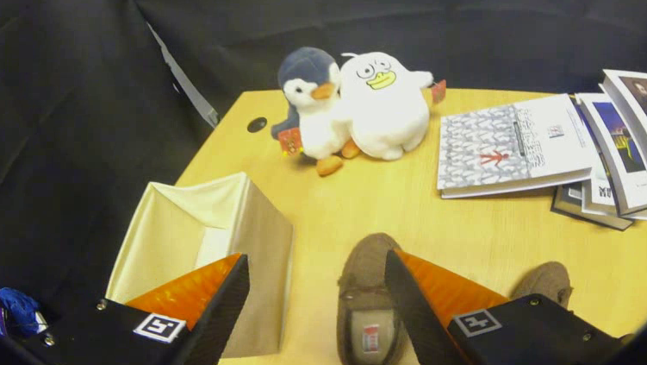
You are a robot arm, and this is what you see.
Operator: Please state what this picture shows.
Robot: The picture shows a wooden table holding two plush toys, some books, a pair of brown shoes and an open bin, with a gripper in the foreground.
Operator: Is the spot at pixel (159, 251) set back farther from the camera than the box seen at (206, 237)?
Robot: No.
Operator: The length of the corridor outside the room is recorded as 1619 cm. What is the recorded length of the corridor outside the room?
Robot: 1619 cm
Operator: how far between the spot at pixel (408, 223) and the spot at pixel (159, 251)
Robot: 0.399 metres.
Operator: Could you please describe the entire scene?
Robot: A light wooden table stands against dark fabric, with two plush toys leaning together near its far edge and several books to their right. An open, pale bin is on the left, and brown footwear lies nearer to the camera. The black and orange fingers of a gripper extend into the view from the bottom.
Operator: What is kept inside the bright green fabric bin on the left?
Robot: The bin on the left is cream-coloured rather than bright green, and no contents are clearly visible in it.
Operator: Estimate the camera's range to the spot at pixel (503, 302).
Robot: 0.085 metres.
